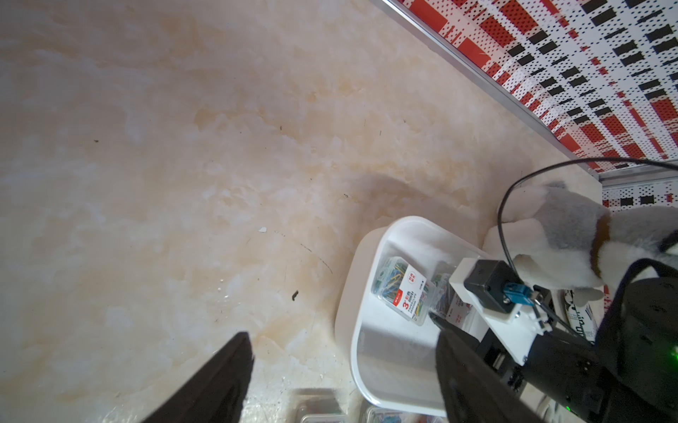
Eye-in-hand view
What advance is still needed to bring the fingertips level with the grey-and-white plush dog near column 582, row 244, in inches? 7.3 inches
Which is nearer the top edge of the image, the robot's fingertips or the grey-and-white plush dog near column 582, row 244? the grey-and-white plush dog near column 582, row 244
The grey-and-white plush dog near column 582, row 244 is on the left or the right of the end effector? right
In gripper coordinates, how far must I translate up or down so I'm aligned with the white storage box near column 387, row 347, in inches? down 6.9 inches
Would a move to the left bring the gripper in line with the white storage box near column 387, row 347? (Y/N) N
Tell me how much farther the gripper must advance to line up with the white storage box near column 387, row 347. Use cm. 11.9 centimetres
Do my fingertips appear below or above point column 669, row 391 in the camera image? above
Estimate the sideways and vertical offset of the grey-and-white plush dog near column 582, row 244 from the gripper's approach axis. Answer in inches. right 11.9 inches, down 3.3 inches
